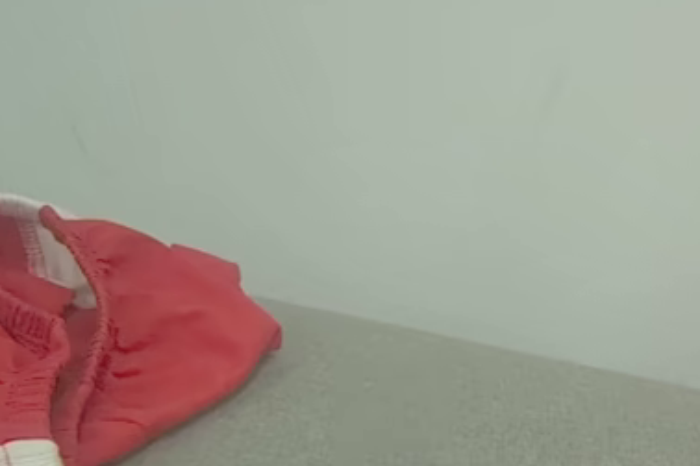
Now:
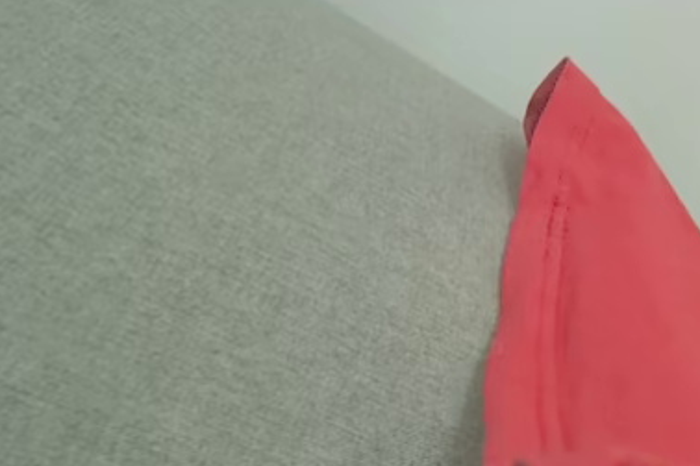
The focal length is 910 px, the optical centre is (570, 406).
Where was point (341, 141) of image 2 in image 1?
[535, 431]
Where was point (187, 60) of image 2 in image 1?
[436, 413]
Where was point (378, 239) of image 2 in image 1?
out of view
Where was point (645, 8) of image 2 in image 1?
out of view
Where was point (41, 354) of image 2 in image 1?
out of view
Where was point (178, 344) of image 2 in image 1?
out of view
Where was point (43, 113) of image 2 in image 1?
out of view
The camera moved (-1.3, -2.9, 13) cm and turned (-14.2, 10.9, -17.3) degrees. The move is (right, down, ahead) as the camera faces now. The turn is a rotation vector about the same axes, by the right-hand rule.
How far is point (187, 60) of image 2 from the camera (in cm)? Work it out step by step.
Match in image 1: (436, 413)
Lens distortion: small
Corrected for the turn = (436, 413) rotated by (14.2, -10.9, 17.3) degrees = (286, 109)
Parallax in x = 286 - 187 = 99 px
Pixels from centre = 286 - 570 = -284 px
Depth = (focal length * move right - pixels from centre * move ahead) / parallax = (910 * (-1.3) - (-284) * 13) / 99 = (-1183 - (-3692)) / 99 = 2509 / 99 = 25.3 cm
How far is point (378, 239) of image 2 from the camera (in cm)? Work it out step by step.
Match in image 1: out of view, so can't triangulate
Depth: about 23.4 cm
